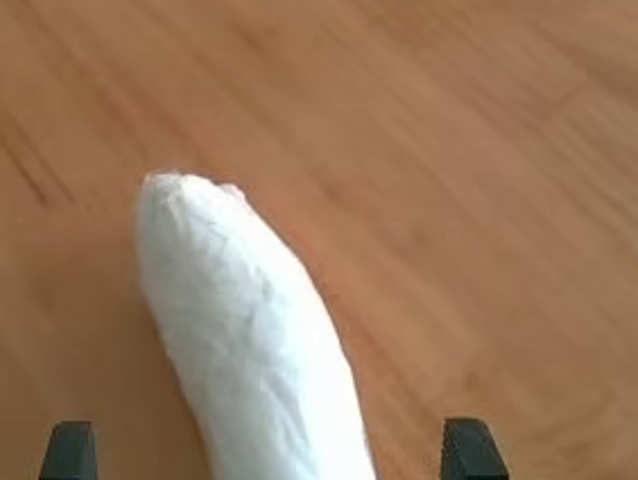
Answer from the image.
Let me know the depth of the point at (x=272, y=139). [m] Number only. 0.323
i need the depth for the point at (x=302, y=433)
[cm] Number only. 20.8
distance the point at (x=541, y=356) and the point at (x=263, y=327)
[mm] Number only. 102
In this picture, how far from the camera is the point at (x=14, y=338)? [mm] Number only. 280
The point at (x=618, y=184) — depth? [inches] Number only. 12.4
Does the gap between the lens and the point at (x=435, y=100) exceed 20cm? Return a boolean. True
